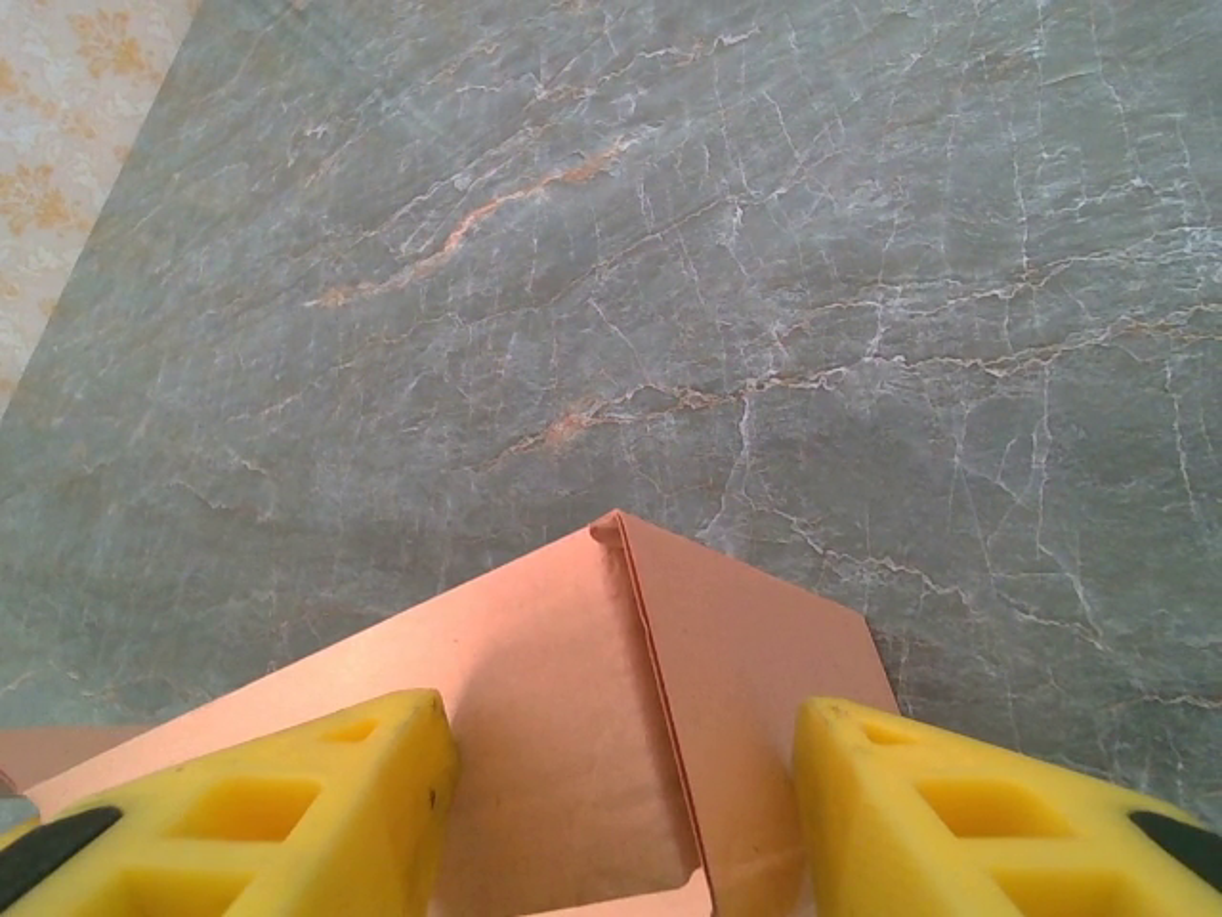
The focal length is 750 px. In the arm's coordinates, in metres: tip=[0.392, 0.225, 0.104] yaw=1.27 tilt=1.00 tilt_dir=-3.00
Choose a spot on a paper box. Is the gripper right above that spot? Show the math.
Paper box: pixel (631, 707)
Where the gripper would land: (621, 733)
Error right in the image ≈ 0.007 m
Error up in the image ≈ 0.002 m
Image right, in the arm's axes = (cos(yaw), sin(yaw)) = (cos(1.27), sin(1.27)) = (0.296, 0.955)
Image up, in the arm's axes = (-sin(yaw), cos(yaw)) = (-0.955, 0.296)
Move = error right × image right + error up × image up = 0.007 × (0.296, 0.955) + 0.002 × (-0.955, 0.296) = (0.000, 0.007) m
Goal = tip + move = (0.392, 0.225) + (0.000, 0.007) = (0.392, 0.232) m
Length of the move = √(0.000² + 0.007²) = 0.007 m
Lined up (within 0.02 m)? 0.007 < 0.02, so yes
